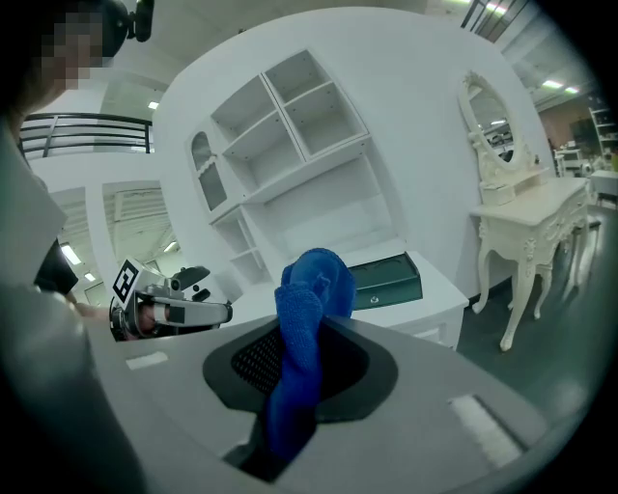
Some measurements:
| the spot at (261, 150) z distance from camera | 82 cm. |
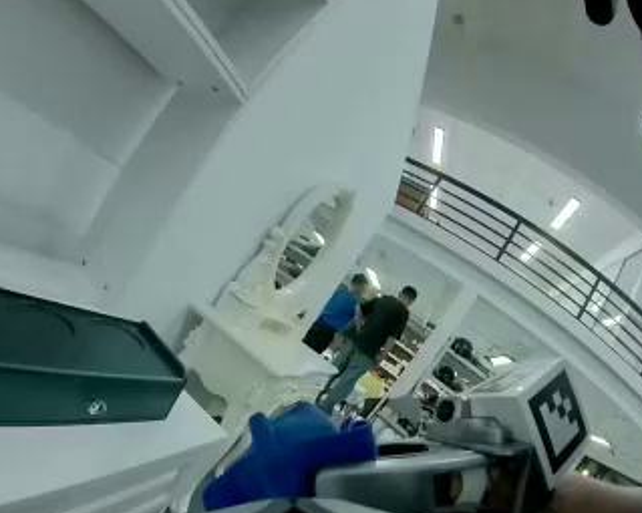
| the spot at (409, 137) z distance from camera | 208 cm. |
